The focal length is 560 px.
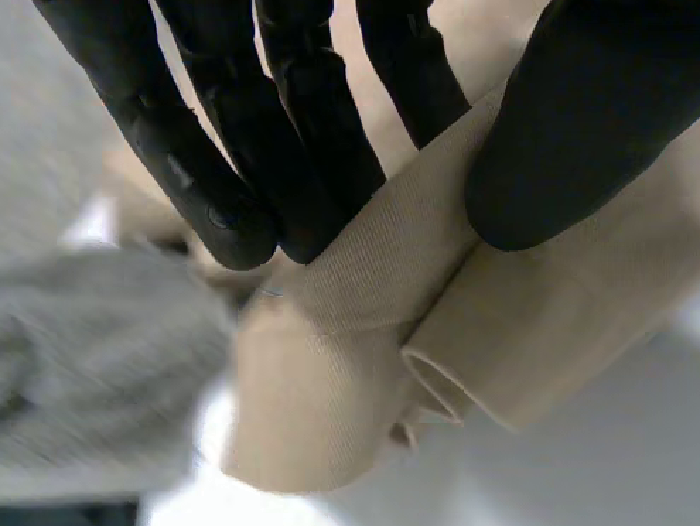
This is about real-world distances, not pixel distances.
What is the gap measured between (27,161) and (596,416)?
25.97 inches

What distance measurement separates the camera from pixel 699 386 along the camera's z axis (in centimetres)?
15.2

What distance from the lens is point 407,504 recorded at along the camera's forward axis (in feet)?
0.569

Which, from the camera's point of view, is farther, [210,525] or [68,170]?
[68,170]

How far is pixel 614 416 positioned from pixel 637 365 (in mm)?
17

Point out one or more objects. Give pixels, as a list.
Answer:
- grey towel (50,365)

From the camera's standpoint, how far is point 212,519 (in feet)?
0.663

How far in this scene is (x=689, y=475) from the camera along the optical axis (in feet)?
0.471

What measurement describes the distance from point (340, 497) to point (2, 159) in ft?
1.996

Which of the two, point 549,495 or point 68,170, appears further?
point 68,170

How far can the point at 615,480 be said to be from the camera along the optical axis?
151 millimetres

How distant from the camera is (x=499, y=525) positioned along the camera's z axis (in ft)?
0.520

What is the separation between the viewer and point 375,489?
0.181 meters

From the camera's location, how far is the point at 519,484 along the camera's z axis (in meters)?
0.162

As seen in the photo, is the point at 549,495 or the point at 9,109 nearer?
the point at 549,495

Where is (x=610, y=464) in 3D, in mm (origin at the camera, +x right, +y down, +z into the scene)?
(74, 58, 154)

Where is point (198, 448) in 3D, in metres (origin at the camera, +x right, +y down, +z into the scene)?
(-0.060, 0.074, 0.222)
